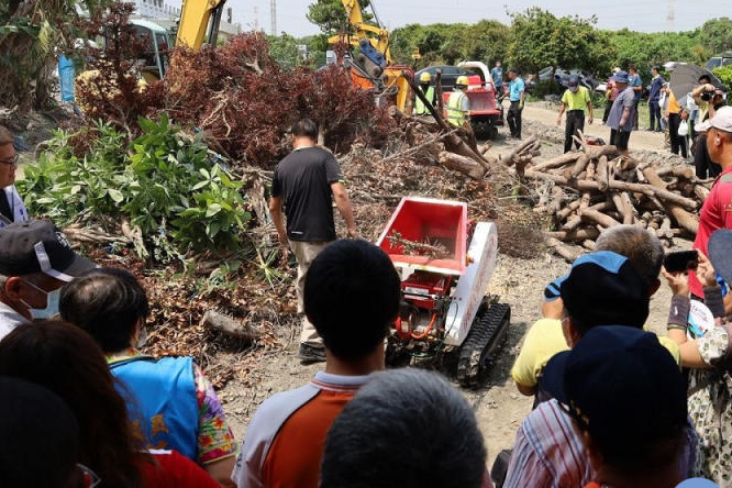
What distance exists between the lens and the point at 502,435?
4.38m

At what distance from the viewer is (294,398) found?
6.13 ft

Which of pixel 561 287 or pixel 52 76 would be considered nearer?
pixel 561 287

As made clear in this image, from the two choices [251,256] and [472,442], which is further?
[251,256]

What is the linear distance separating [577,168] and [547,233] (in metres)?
1.27

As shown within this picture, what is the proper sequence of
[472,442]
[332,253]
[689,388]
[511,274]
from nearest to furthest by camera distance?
[472,442] < [332,253] < [689,388] < [511,274]

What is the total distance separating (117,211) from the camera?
635 cm

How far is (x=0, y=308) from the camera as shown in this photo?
8.37ft

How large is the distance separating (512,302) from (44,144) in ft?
19.6

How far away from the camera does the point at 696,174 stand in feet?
31.9

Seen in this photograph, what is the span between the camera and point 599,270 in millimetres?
2216

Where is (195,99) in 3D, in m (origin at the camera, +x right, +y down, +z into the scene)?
(-2.10, -1.79, 8.18)

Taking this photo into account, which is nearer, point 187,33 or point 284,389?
point 284,389

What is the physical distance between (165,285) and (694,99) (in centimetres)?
945

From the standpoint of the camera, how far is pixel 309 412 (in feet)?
5.95

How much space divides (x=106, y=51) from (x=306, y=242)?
3.98m

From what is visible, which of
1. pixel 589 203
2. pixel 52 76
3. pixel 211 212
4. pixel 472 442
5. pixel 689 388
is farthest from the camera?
pixel 52 76

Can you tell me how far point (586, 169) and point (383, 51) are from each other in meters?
4.42

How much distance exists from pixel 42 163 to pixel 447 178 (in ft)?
15.4

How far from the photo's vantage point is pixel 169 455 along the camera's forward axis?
5.43 ft

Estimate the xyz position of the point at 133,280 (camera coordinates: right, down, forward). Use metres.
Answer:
(-0.82, 0.13, 2.40)

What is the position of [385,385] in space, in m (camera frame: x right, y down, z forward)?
(0.04, 0.28, 1.33)

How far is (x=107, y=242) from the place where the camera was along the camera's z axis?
6.12 metres
